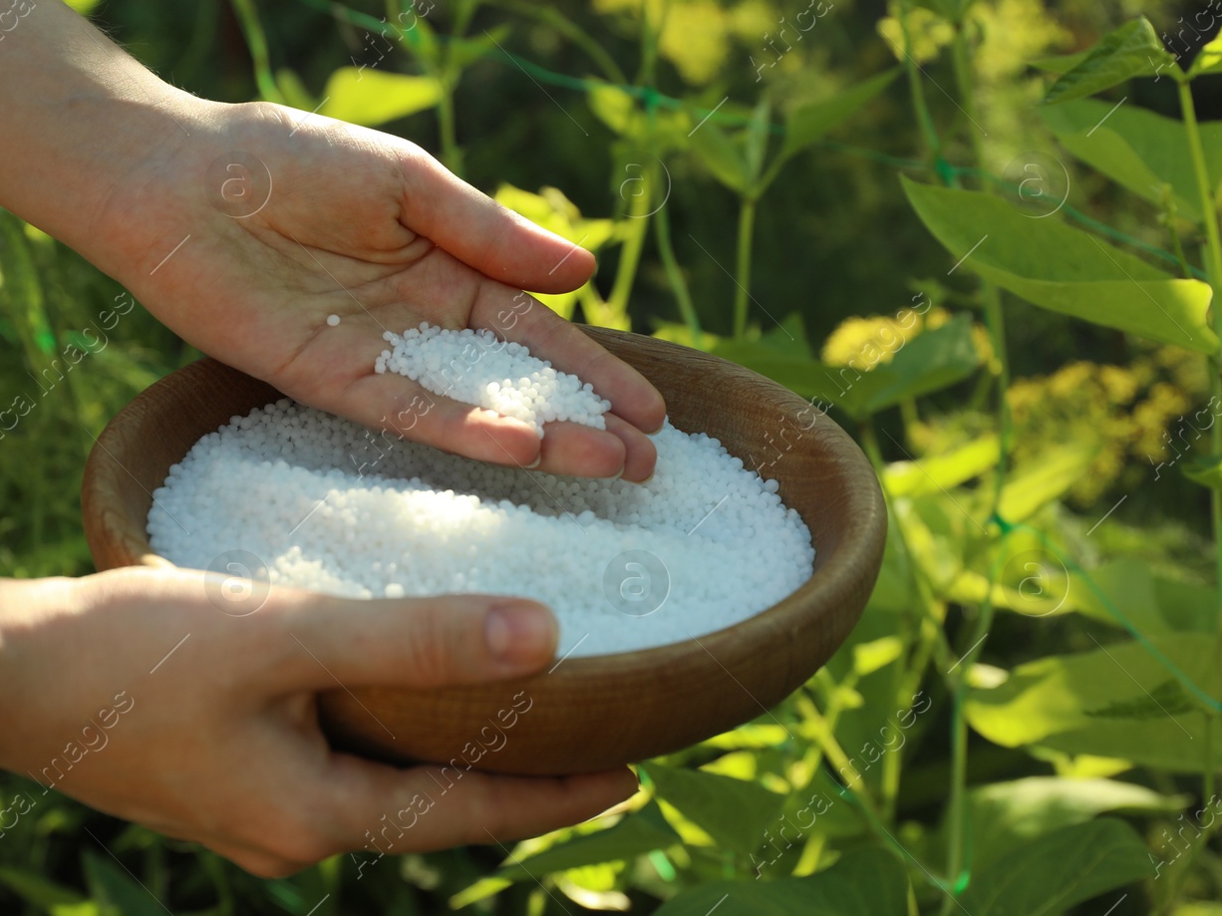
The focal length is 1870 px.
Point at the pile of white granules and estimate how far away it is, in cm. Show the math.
Location: (484, 508)
Opposite edges: (168, 474), (809, 551)
Size in pixels = sqrt((809 - 168)^2 + (551 - 474)^2) = 646 px
Actual size ≈ 22.0 cm
Distance from the camera = focal length * actual size / size in pixels = 1870 * 22.0 / 646 = 63.7 cm
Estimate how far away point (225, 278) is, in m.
0.687
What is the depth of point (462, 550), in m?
0.613
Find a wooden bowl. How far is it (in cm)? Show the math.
Location: (594, 684)
Opposite edges: (91, 543), (862, 607)
Size in pixels = sqrt((862 - 91)^2 + (607 - 543)^2) = 774 px
Actual size ≈ 23.2 cm
Distance from the camera = focal length * actual size / size in pixels = 1870 * 23.2 / 774 = 56.1 cm
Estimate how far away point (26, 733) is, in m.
0.526
